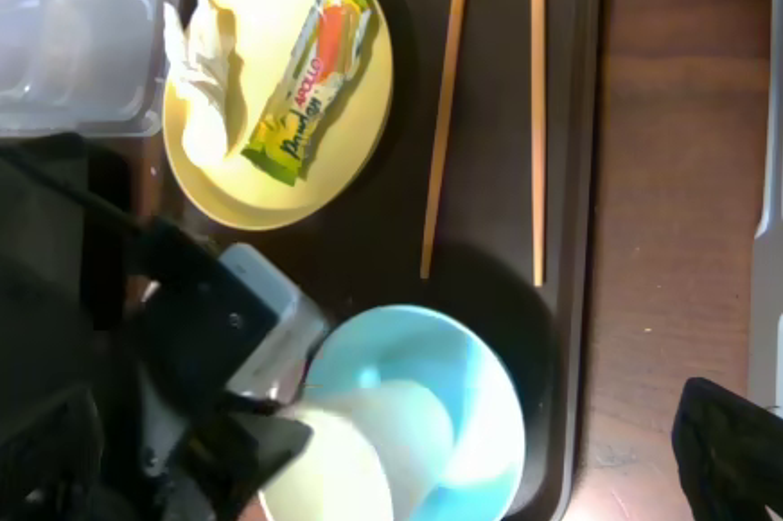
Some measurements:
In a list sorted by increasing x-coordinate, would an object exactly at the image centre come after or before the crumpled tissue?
after
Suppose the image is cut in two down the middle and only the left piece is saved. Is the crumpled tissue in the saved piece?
yes
